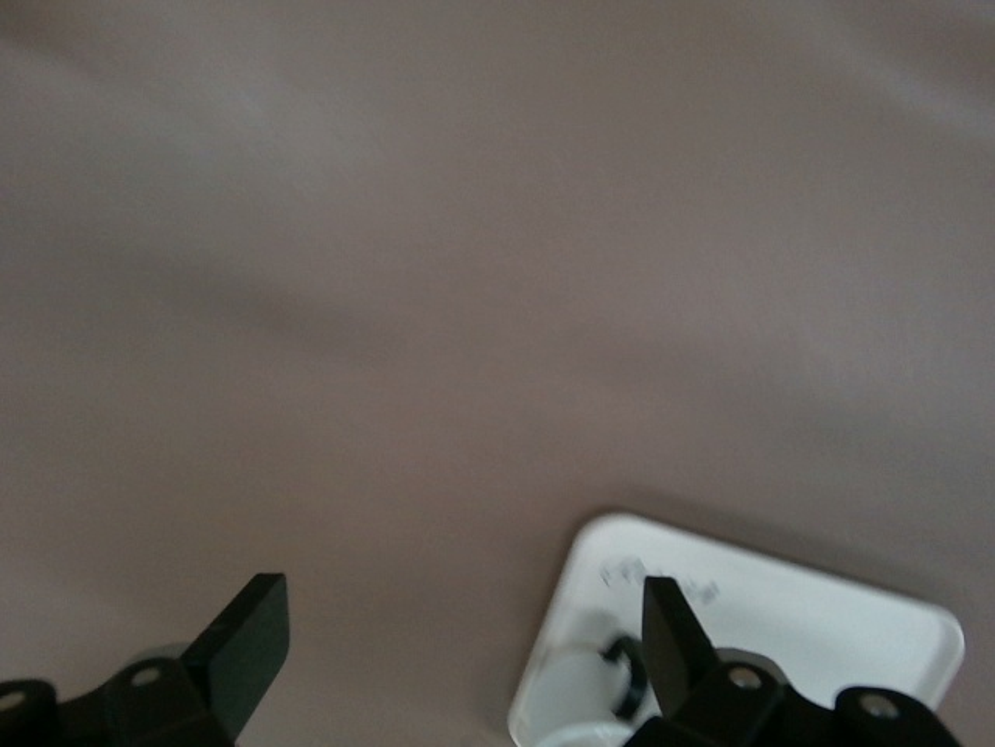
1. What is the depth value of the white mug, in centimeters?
40.5 centimeters.
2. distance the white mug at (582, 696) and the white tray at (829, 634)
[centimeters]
20.3 centimeters.
